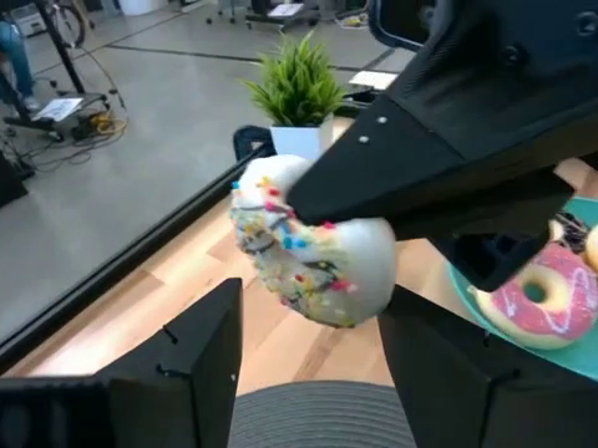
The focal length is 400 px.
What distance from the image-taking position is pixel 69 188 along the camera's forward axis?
8.074ft

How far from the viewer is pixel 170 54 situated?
4.33 m

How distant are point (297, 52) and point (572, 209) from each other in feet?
1.13

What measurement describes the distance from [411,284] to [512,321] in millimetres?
93

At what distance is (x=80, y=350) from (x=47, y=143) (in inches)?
129.62

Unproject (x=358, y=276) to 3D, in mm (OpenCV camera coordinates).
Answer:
(13, 12, 93)

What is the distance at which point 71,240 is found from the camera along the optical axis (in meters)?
2.05

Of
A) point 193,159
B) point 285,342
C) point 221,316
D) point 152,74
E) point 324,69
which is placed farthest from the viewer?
point 152,74

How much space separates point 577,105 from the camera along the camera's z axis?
86mm

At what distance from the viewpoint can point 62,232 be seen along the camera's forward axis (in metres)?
2.12

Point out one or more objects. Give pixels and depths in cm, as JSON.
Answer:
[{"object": "pink donut", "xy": [546, 293], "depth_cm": 31.1}, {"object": "white-iced donut", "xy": [312, 255], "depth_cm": 9.5}]

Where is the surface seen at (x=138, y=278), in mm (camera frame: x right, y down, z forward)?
(-172, 58, 424)

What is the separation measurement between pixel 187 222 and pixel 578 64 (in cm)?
44.4

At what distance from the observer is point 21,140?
313.2cm

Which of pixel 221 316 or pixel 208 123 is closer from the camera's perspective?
pixel 221 316

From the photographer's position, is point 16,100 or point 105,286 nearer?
point 105,286

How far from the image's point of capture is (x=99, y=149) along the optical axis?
111.24 inches

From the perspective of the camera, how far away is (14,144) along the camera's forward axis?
3.06m
